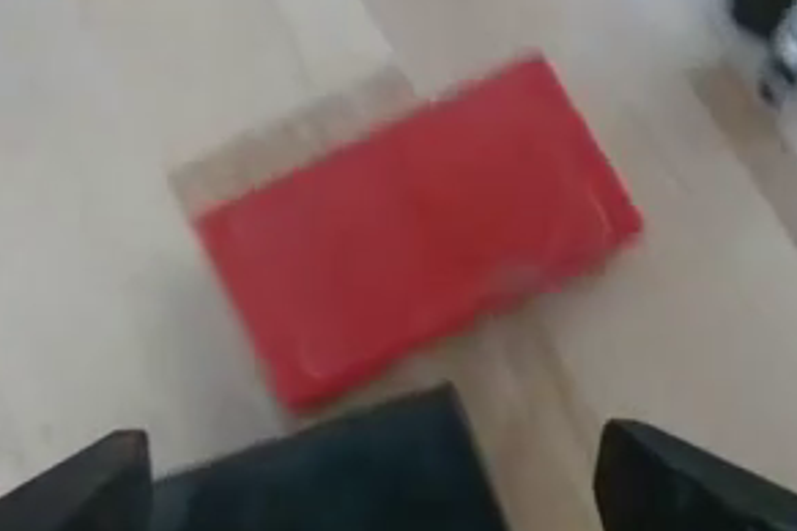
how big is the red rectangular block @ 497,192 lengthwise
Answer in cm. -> About 6.1 centimetres, I think.
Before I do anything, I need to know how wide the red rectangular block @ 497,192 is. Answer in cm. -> About 3.3 centimetres, judging by the image.
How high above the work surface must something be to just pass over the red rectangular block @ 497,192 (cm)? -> Its top is 1.7 centimetres up.
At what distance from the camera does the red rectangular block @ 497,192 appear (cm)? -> That's 13.6 centimetres.
